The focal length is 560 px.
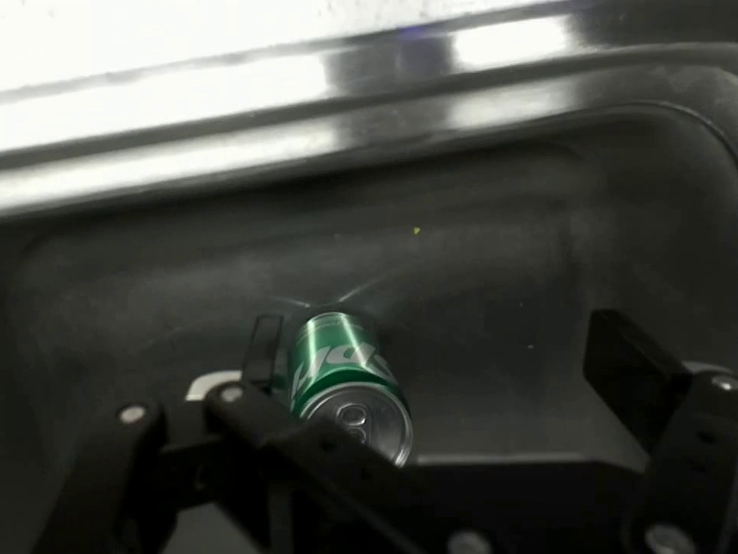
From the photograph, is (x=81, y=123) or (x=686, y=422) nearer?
(x=686, y=422)

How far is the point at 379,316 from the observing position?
0.35m

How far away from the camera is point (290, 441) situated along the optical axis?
0.09 m

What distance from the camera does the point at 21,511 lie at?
11.28 inches

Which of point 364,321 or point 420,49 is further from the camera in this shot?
point 364,321

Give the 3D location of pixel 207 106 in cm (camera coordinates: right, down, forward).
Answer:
(-5.7, -6.0, 19.6)

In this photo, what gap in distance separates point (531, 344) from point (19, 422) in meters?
0.30

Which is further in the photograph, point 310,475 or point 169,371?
point 169,371

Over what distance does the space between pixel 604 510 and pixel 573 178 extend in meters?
0.27

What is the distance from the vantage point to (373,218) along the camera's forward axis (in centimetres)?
33.3

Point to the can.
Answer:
[339,357]

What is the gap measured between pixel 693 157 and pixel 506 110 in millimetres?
97

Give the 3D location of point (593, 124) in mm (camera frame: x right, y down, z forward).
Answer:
(88, -60, 231)

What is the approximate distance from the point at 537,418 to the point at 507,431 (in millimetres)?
21

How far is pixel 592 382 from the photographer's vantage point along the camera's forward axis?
0.524 feet

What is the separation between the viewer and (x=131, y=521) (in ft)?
0.27

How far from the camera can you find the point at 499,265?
35.0 cm

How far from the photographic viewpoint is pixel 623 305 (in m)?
0.35
